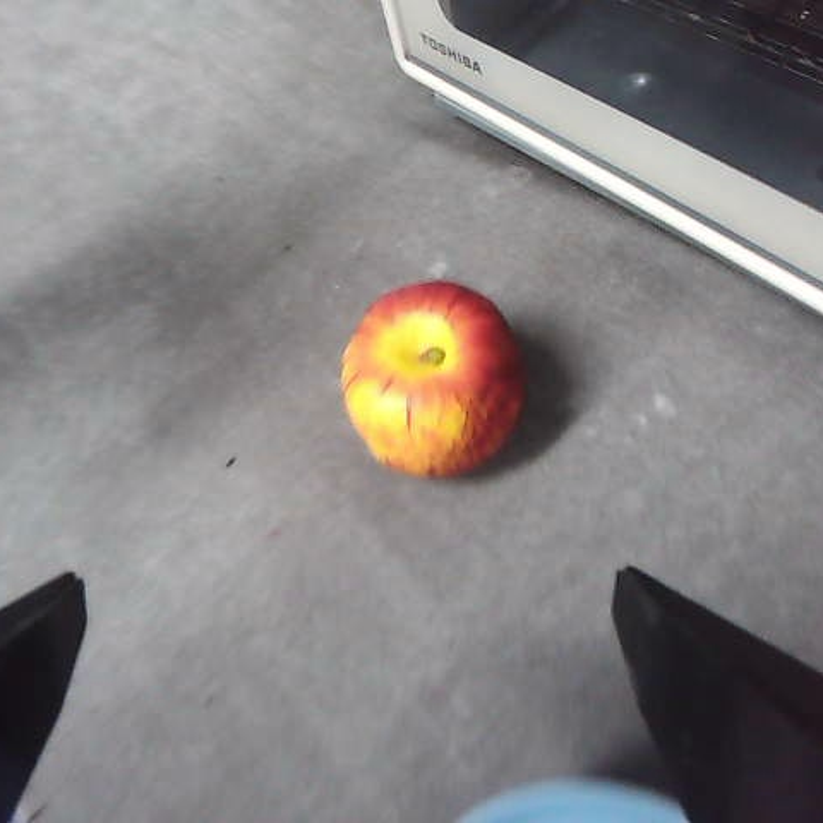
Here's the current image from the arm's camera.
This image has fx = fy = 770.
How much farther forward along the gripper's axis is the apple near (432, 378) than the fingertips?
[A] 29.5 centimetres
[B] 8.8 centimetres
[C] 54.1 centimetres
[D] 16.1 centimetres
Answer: [D] 16.1 centimetres
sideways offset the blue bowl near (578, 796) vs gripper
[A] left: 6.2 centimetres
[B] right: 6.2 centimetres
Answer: [B] right: 6.2 centimetres
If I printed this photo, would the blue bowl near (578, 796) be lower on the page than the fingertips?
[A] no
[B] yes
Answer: [B] yes
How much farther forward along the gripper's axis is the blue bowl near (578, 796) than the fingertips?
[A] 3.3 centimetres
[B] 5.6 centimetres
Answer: [B] 5.6 centimetres
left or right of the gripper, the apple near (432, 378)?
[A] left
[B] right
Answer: [B] right
